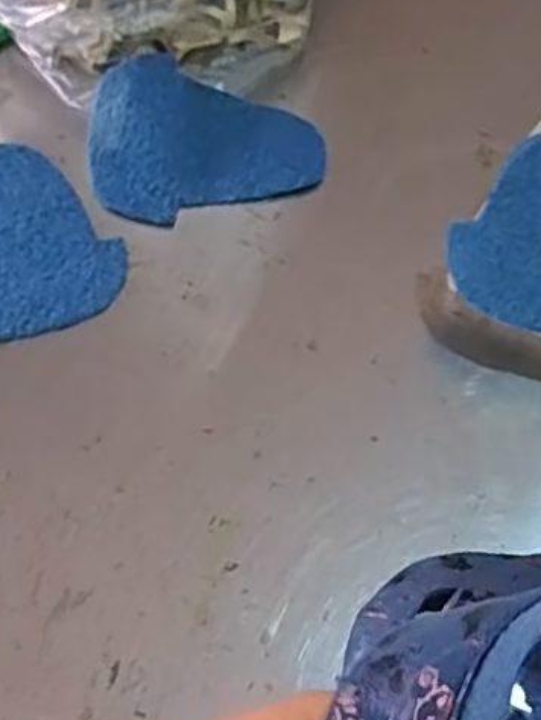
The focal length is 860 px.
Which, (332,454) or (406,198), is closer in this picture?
(332,454)

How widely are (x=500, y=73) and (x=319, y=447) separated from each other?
0.360m

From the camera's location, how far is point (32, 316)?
529 millimetres

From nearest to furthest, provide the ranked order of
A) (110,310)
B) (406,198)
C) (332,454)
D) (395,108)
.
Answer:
1. (332,454)
2. (110,310)
3. (406,198)
4. (395,108)

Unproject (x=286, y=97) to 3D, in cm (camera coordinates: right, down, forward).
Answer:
(1.3, -18.8, 66.7)

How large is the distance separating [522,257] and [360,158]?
16.5 cm

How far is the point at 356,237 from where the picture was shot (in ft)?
1.881

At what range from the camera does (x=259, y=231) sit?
57.6cm

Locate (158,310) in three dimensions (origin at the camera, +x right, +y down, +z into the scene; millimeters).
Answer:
(-67, -27, 536)

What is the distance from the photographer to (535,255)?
20.02 inches

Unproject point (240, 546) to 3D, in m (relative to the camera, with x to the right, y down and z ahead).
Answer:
(-0.016, 0.099, 0.445)

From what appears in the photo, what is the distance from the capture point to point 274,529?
0.452m

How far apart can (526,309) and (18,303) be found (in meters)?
0.299

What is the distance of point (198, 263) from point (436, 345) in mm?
159

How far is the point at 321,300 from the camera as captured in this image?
543 millimetres

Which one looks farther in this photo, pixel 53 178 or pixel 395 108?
pixel 395 108

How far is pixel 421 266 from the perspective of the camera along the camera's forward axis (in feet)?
1.834

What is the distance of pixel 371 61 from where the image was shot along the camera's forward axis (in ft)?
2.274

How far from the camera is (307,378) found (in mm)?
506

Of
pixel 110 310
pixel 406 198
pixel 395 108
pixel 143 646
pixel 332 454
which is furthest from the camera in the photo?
pixel 395 108

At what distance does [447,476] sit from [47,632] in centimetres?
22.7

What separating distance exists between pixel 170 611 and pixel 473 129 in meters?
0.416
